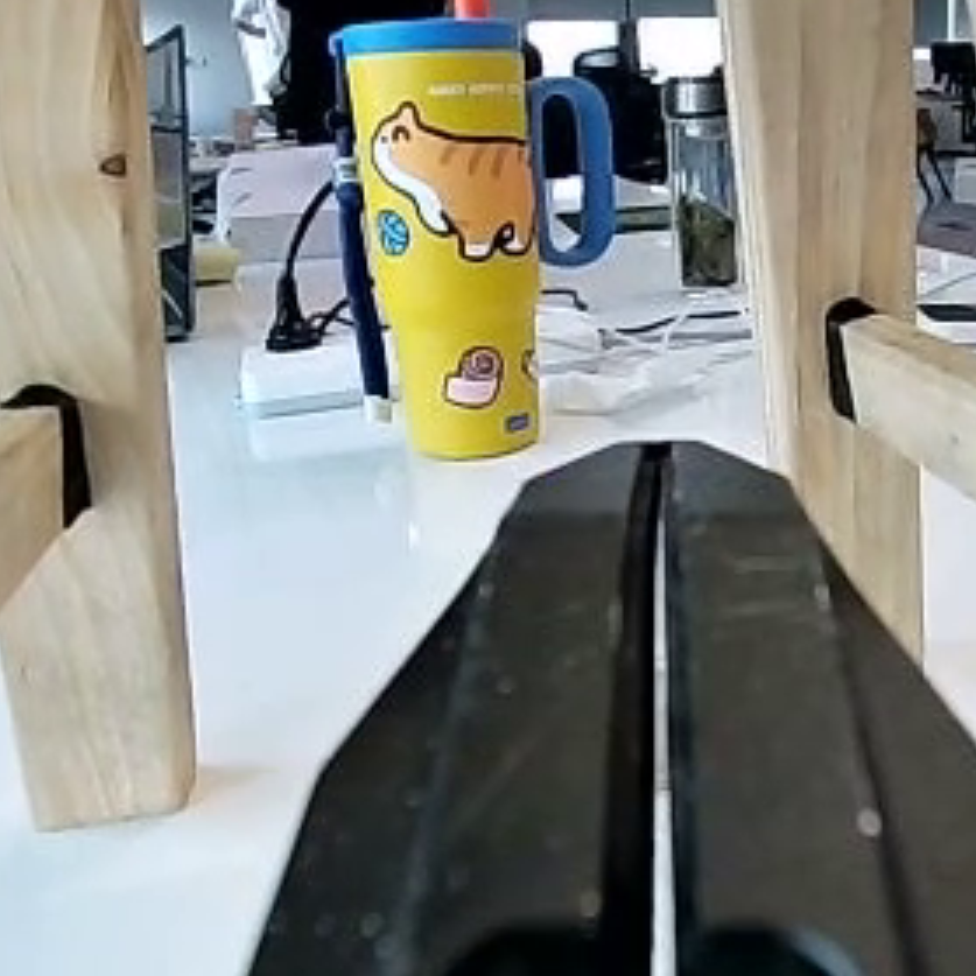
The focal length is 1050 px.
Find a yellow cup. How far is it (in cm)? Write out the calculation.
Location: (449, 113)
Opposite edges: (460, 22), (531, 439)
Apparent size = √((531 − 460)² + (439 − 22)²) = 423 px
Real size ≈ 20.2 cm
Depth = focal length × real size ÷ apparent size = 1050 × 20.2 ÷ 423 = 50.1 cm
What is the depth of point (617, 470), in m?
0.094
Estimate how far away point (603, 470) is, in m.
0.094
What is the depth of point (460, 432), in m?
0.525
